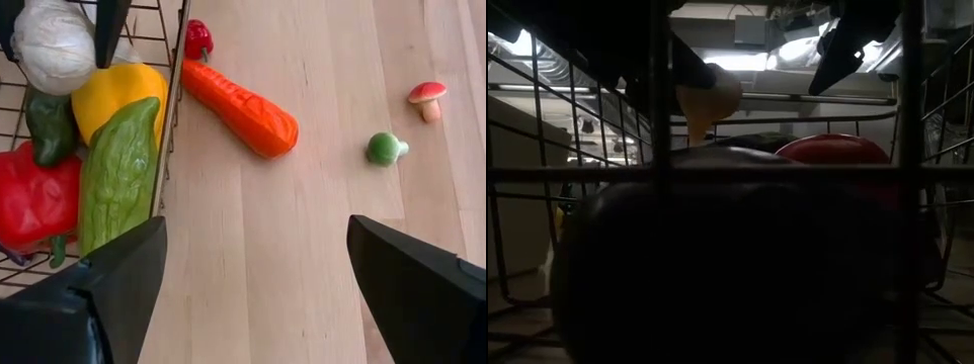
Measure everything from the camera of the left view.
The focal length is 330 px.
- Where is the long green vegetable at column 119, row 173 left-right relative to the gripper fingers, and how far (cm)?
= 8 to the left
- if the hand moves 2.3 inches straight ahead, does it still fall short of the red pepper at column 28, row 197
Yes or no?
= Yes.
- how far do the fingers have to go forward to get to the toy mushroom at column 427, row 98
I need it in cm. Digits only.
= 20
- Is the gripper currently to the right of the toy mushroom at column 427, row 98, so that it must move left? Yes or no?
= No.
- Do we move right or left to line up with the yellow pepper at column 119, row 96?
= left
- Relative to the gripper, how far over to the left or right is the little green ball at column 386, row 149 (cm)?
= 13 to the right
